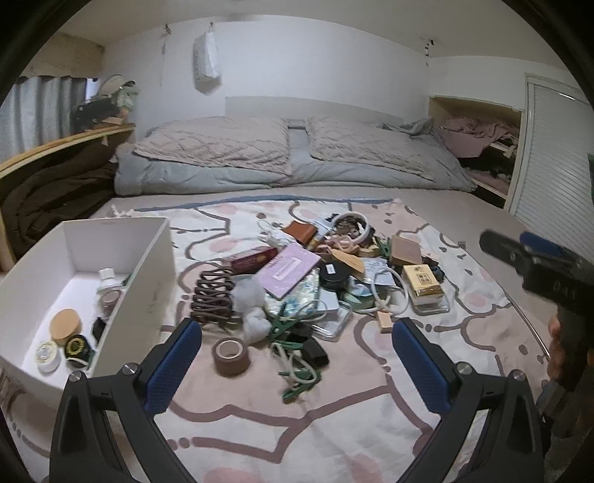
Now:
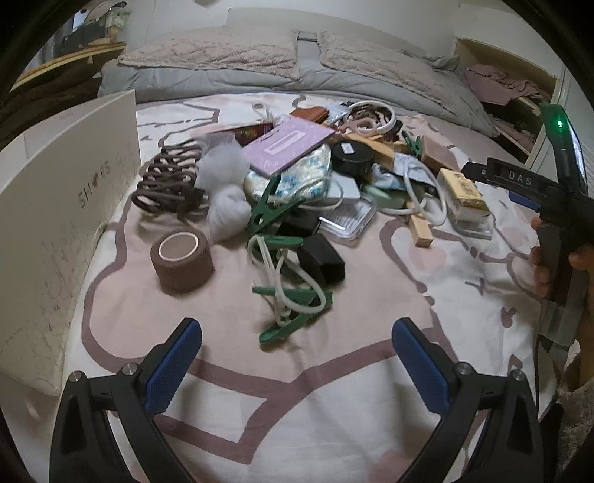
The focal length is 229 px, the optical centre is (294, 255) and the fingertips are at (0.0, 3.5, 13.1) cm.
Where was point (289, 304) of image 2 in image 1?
[297, 380]
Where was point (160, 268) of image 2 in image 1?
[219, 362]
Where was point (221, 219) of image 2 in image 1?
[252, 332]
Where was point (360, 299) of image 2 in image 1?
[338, 372]
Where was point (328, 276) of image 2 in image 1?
[318, 362]
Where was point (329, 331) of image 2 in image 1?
[320, 391]
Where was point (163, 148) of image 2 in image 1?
[201, 273]
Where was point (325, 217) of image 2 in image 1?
[316, 324]
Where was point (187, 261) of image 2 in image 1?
[237, 359]
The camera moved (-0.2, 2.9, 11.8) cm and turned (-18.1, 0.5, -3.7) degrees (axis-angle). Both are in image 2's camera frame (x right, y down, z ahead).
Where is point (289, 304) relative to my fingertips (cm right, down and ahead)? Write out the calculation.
Match in image 1: (297, 380)
Lens distortion: too large to triangulate
Depth ≈ 12.4 cm
Right of the camera = (x - centre x) · depth / focal length = (289 - 294) · 12.4 / 229 = -0.3 cm
Down from the camera = (y - centre y) · depth / focal length = (304 - 255) · 12.4 / 229 = 2.7 cm
Offset = (right, down, depth) - fingertips = (-0.3, 2.7, 12.4) - (0.0, 3.5, 13.1) = (-0.3, -0.8, -0.7) cm
Is that point where the fingertips would close? yes
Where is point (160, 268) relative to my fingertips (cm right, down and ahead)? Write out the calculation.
Match in image 1: (219, 362)
Lens distortion: too large to triangulate
Depth ≈ 12.7 cm
Right of the camera ≈ -8.5 cm
Down from the camera ≈ 0.8 cm
Offset = (right, down, depth) - fingertips = (-8.5, 0.8, 12.7) - (0.0, 3.5, 13.1) = (-8.5, -2.7, -0.4) cm
Is that point where the fingertips would close? no
